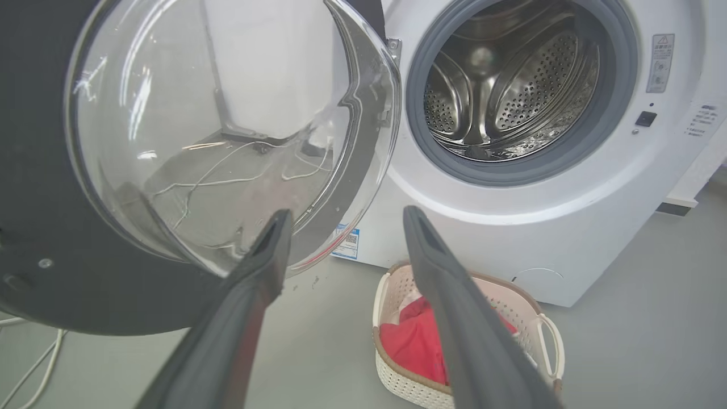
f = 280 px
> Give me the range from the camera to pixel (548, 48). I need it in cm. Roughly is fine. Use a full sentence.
Along the camera's viewing axis, pixel (548, 48) is 70 cm out.
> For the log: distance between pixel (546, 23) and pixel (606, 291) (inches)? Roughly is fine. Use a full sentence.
The actual distance between pixel (546, 23) and pixel (606, 291) is close to 28 in.
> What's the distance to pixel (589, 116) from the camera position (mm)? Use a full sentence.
The camera is separated from pixel (589, 116) by 450 mm.
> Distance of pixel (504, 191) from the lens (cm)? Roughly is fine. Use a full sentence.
From the viewpoint of this photo, pixel (504, 191) is 54 cm away.
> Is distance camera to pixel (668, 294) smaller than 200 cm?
Yes.
